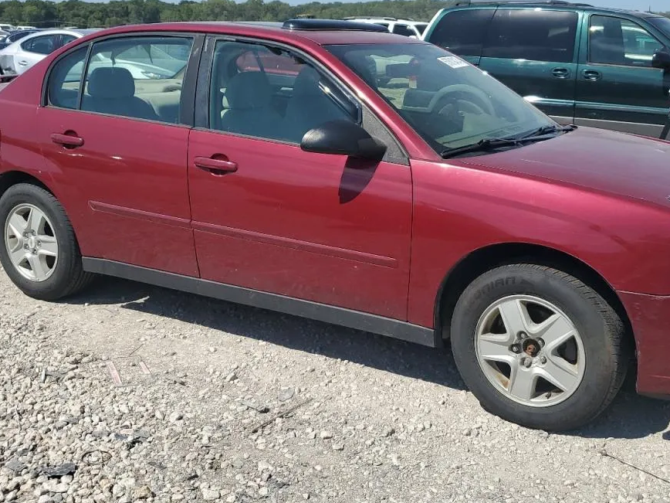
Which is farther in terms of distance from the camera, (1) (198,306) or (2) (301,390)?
(1) (198,306)

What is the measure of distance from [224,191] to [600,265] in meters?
1.92

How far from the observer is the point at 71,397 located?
3.93 m

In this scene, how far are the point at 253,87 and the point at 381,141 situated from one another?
88cm

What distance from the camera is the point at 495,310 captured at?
348 centimetres

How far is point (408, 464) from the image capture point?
3319 mm

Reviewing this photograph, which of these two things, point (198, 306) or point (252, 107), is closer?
point (252, 107)

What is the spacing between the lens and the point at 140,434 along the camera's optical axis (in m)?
3.57

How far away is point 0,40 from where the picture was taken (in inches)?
1132

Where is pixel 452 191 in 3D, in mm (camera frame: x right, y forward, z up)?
(519, 3508, 266)

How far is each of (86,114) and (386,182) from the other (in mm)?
2038

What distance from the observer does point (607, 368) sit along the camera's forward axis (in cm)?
326

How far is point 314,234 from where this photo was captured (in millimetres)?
3880

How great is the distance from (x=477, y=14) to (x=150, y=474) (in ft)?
24.8

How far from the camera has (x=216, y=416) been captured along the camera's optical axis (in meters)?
3.72

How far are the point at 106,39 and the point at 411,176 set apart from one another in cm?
230

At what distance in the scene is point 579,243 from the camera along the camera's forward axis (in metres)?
3.21

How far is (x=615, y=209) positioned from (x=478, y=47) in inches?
260

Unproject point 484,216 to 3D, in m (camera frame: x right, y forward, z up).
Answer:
(0.64, 3.42, 0.15)

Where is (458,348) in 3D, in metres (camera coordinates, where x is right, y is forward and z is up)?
(0.56, 3.62, -0.44)

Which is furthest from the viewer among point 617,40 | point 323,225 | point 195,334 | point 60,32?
point 60,32

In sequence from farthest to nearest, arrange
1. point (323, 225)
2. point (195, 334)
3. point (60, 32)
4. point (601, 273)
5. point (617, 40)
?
point (60, 32) → point (617, 40) → point (195, 334) → point (323, 225) → point (601, 273)

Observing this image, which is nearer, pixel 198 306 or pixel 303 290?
pixel 303 290
